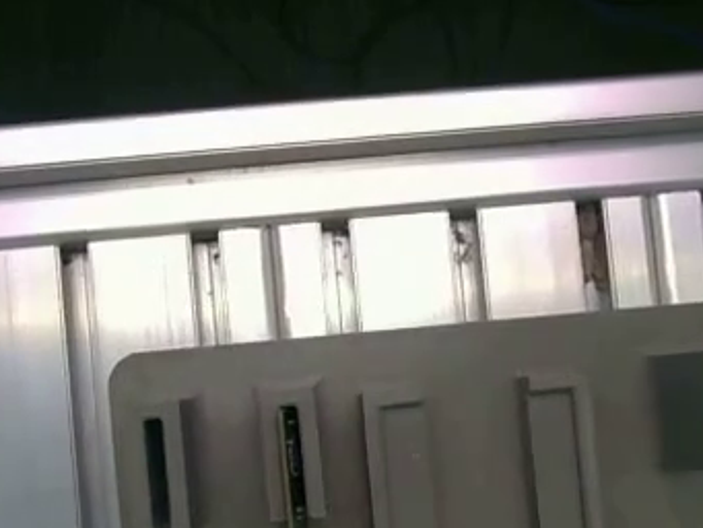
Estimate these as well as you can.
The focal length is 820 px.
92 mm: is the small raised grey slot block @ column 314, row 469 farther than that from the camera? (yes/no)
Yes

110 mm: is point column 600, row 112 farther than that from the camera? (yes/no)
Yes

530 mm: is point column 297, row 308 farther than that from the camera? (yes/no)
No

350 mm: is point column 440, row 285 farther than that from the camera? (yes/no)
No

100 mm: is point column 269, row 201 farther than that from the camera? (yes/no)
Yes

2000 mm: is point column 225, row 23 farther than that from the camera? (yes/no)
No

